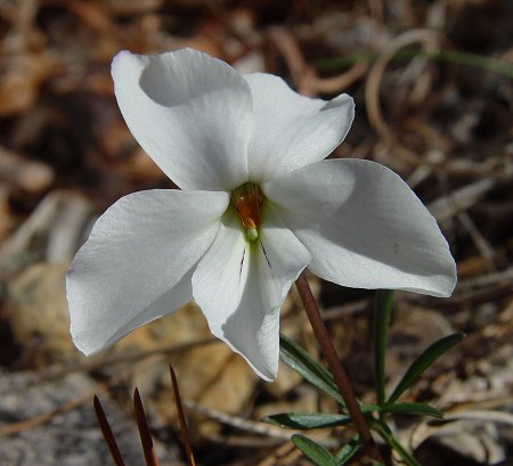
the white flower distance from viewpoint ... 9.8 cm
camera range to the flower petal at [365, 228] ... 9.3 cm
camera range to pixel [285, 115] ... 9.9 cm
farther from viewpoint pixel [462, 374] vs the narrow green leaf at [381, 338] ... pixel [462, 374]
the flower center range from camera ... 9.8 cm
camera depth of pixel [153, 256] ... 9.5 cm
estimated depth of pixel [299, 250] ... 9.4 cm
